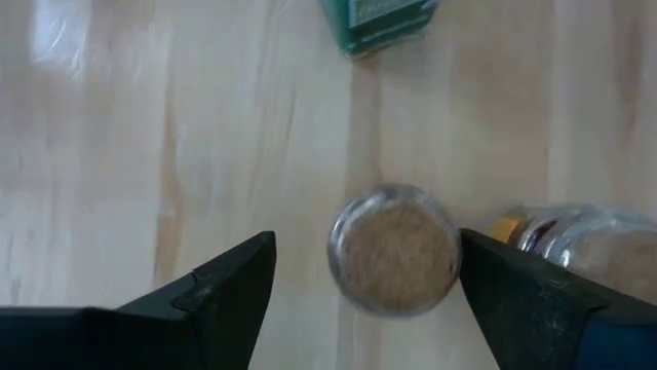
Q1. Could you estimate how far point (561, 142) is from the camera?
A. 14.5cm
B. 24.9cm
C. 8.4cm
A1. A

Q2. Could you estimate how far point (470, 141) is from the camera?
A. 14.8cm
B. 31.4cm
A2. A

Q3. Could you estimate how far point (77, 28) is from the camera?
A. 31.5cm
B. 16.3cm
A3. B

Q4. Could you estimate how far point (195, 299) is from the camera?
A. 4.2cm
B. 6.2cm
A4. B

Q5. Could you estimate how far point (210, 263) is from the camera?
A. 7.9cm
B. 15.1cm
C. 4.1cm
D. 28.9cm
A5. A

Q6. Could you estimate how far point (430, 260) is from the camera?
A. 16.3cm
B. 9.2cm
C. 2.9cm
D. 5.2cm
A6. B

